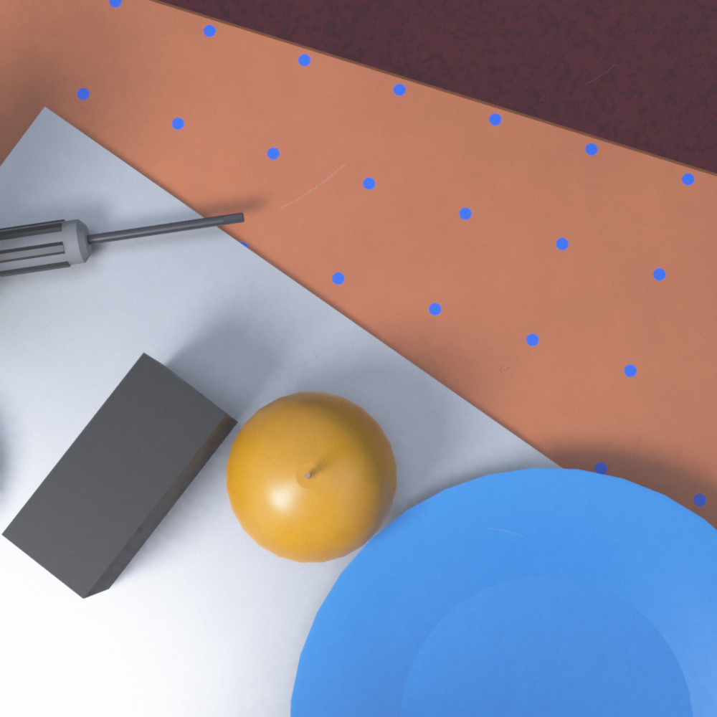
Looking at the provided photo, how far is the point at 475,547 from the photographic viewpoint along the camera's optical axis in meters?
0.634

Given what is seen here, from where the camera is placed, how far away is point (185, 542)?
64.5 cm

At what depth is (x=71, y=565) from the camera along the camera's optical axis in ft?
1.923

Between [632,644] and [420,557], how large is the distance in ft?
0.357

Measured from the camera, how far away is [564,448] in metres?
0.651

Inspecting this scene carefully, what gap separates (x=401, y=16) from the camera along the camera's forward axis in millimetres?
1366

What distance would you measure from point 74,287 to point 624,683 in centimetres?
32.5

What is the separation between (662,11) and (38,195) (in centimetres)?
88.6

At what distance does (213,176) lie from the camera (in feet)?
2.182

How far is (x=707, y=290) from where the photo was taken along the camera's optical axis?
0.658 metres

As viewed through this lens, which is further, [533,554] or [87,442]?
[533,554]

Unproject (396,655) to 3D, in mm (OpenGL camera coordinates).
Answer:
(18, -140, -633)

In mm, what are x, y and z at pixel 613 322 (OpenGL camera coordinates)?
(124, 18, -657)

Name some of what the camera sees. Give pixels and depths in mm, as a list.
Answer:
- screwdriver [77,241]: 638 mm

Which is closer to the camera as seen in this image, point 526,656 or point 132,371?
point 132,371

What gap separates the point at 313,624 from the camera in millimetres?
619

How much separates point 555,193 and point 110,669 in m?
0.315
